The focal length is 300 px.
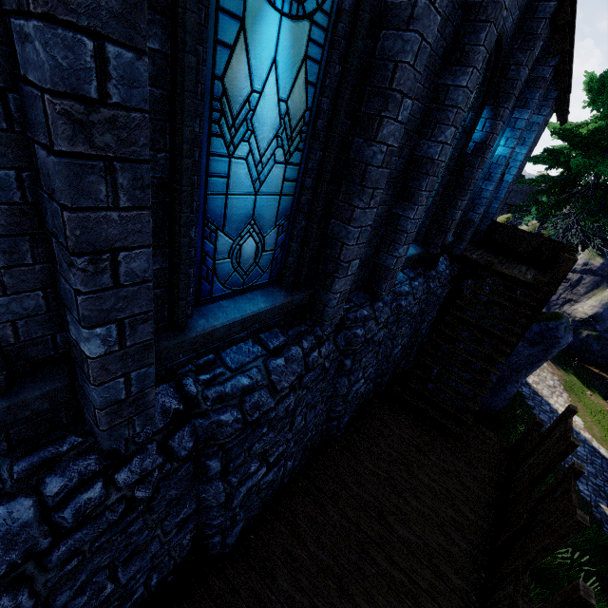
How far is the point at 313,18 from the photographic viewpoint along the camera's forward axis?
2580 millimetres

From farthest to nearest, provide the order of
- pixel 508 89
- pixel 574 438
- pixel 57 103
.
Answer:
pixel 508 89, pixel 574 438, pixel 57 103

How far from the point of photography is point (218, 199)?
8.93 feet

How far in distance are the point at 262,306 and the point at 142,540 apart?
271cm

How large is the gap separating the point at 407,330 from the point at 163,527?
6.71 m

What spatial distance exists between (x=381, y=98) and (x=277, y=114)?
1.27 m

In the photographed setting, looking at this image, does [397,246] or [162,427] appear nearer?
[162,427]

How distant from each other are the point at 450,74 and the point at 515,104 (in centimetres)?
538

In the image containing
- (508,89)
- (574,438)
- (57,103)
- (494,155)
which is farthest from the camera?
(494,155)

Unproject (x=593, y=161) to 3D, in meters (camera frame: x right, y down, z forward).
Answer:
(10.62, -5.22, 11.16)

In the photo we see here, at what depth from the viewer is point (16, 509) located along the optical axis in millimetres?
2082

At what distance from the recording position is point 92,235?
1630 millimetres

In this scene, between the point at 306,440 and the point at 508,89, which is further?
the point at 508,89

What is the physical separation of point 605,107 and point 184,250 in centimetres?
1633

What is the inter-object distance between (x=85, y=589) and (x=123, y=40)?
410 centimetres

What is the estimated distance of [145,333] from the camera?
7.18ft

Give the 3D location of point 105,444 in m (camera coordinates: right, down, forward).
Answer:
(-1.56, 1.10, 2.39)

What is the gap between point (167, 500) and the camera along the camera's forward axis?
318 centimetres

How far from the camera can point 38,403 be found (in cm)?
211

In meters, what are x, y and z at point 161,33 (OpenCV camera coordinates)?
(-0.84, -1.60, 1.80)

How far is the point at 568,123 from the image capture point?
15.5 metres

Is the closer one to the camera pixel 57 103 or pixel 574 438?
pixel 57 103

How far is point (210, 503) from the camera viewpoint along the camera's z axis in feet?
12.5
